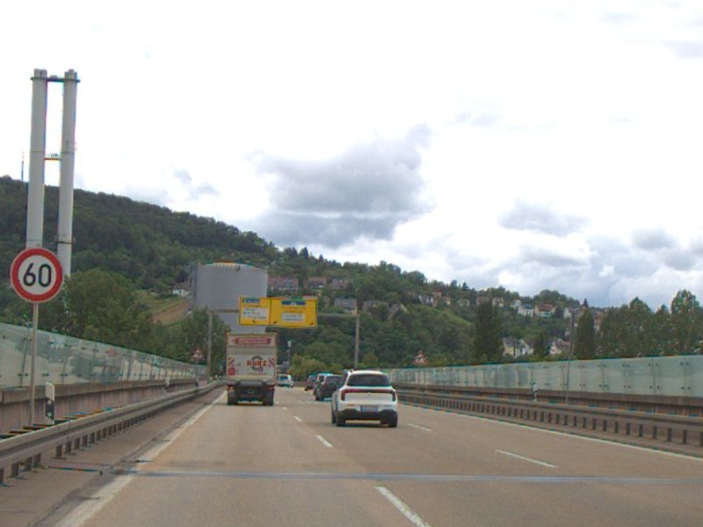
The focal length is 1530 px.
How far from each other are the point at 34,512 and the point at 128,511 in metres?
1.38

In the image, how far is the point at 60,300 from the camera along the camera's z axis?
23472 millimetres

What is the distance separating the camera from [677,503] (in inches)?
751

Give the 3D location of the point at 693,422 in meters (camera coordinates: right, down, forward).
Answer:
(7.64, 3.42, 34.46)

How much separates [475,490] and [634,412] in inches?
763

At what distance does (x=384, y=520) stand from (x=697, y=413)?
23.9 meters

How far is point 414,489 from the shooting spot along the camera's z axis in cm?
2074

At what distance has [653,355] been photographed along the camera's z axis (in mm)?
42374

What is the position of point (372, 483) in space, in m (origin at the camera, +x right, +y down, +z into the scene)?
(0.30, 3.01, 21.79)

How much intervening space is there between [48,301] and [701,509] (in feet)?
30.3

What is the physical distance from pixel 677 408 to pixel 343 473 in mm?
18422

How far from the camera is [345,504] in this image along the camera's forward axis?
18.1 meters

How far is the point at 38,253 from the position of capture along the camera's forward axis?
21.3 meters

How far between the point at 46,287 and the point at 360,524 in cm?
729

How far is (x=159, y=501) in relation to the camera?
1825 cm

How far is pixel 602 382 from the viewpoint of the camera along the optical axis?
48.3 meters

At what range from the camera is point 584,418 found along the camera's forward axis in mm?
46484

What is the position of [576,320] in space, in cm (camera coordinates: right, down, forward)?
(724, 178, 4956)
